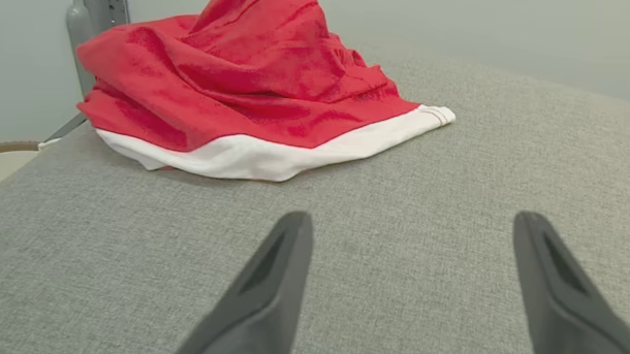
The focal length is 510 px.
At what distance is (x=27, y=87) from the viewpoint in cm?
75.3

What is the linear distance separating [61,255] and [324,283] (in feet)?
0.426

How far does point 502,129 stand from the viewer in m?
0.375

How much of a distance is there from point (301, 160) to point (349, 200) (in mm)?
37

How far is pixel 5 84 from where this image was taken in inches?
28.07

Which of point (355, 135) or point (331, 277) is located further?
point (355, 135)

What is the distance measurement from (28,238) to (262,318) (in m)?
0.239

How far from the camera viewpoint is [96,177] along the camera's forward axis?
0.316 metres

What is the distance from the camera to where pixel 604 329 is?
2.67 inches

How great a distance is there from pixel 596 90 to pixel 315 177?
646 millimetres

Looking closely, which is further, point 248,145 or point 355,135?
point 355,135

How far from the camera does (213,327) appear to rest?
0.077 metres

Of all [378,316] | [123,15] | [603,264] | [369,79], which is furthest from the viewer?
[123,15]

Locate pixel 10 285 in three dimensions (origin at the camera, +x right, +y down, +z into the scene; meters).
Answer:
(-0.139, 0.051, 0.252)

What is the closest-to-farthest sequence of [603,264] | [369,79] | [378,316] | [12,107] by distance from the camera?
[378,316] → [603,264] → [369,79] → [12,107]

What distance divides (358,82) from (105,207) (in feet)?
0.626

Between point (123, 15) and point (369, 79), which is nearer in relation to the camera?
point (369, 79)

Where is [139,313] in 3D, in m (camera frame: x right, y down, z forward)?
(-0.078, 0.062, 0.239)

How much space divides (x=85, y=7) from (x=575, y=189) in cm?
77.8

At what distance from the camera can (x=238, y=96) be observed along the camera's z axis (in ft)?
1.084

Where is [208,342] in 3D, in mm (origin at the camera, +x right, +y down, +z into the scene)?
(-15, 24, 75)

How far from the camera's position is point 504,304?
0.241 metres

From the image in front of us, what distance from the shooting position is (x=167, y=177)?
0.313 m
